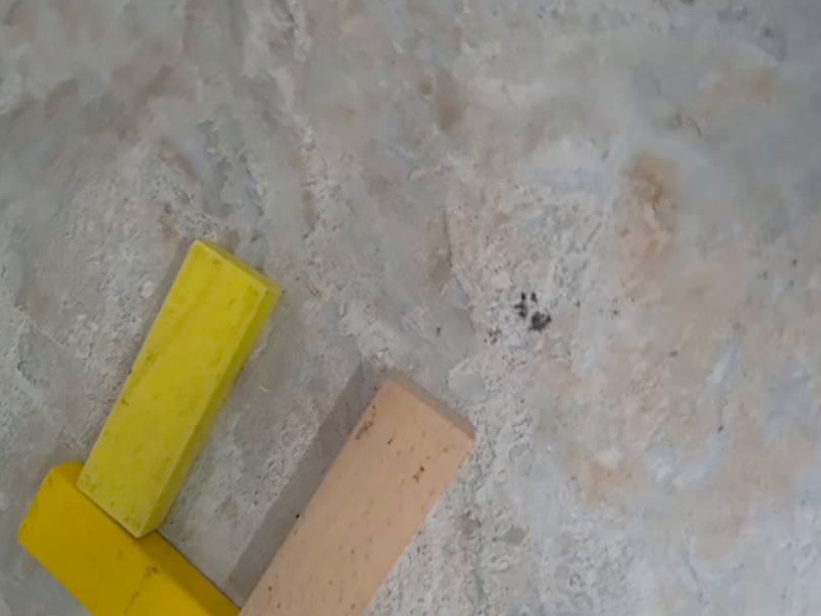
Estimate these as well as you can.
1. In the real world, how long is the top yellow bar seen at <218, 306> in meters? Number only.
0.086
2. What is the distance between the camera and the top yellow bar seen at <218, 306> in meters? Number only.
0.202
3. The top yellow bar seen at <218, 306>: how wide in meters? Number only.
0.030
